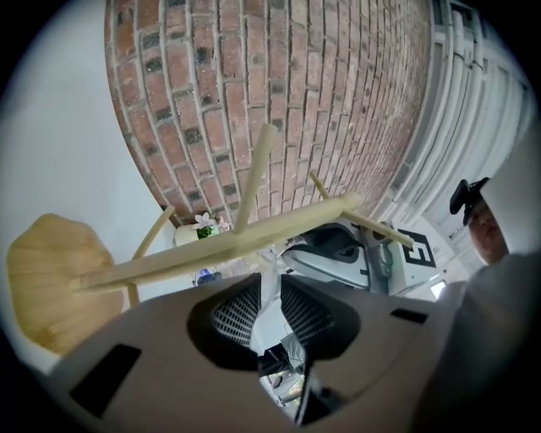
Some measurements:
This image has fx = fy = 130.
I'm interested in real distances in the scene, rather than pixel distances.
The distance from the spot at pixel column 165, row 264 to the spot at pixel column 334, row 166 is 66.7 cm.
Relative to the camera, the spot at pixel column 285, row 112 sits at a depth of 31.5 cm.
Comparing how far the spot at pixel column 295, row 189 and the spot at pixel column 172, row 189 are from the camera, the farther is the spot at pixel column 295, row 189.
